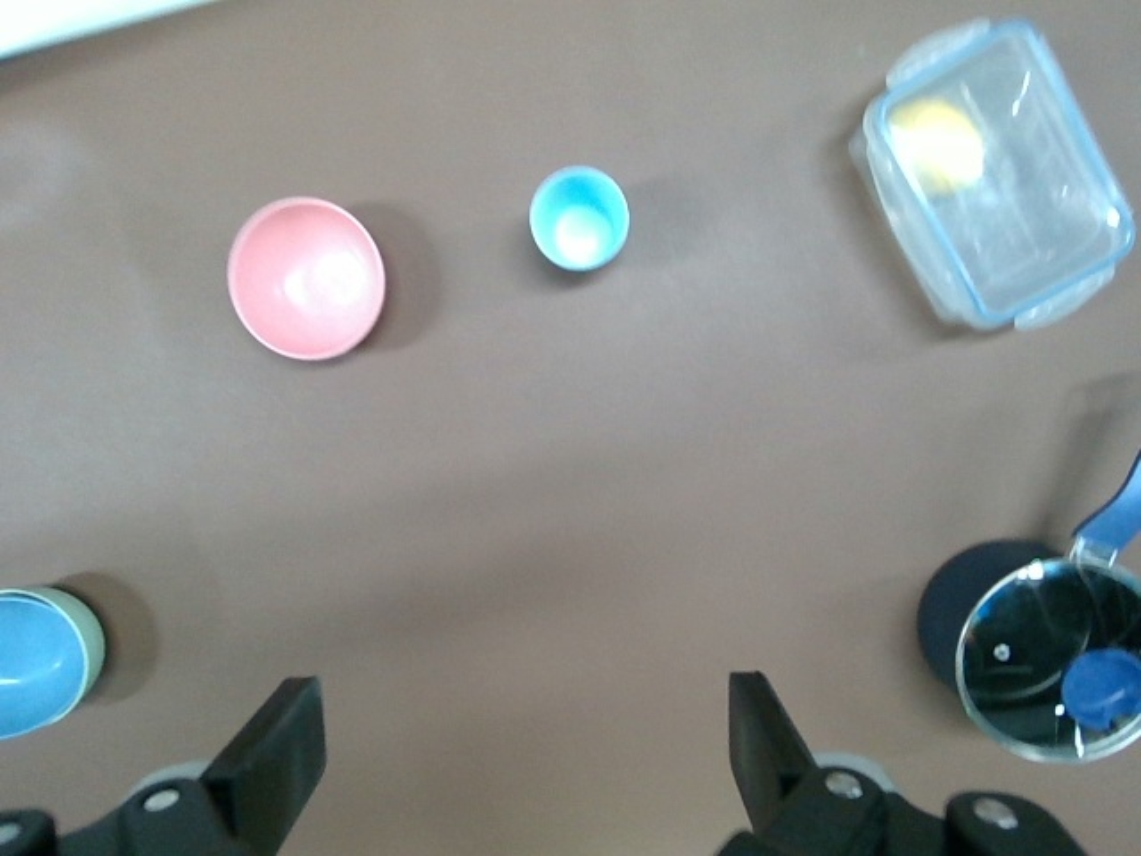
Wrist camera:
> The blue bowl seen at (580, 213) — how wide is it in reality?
8.2 centimeters
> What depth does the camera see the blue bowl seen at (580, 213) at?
60.1 centimeters
